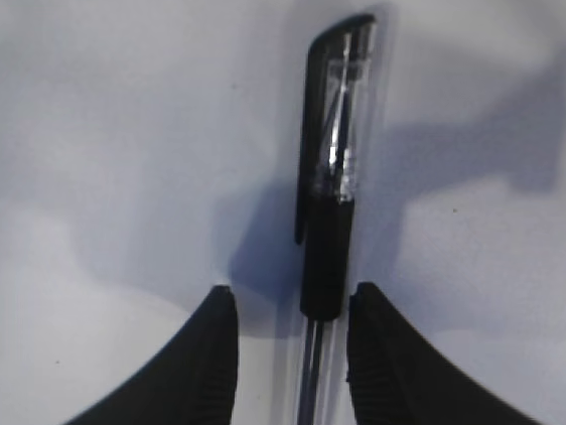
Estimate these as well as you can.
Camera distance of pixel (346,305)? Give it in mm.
127 mm
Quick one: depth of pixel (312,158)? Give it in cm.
10.7 cm
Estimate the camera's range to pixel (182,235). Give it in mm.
122 mm
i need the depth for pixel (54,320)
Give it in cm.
13.2 cm
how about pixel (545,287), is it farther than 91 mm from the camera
yes
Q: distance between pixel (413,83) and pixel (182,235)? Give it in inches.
2.5 in
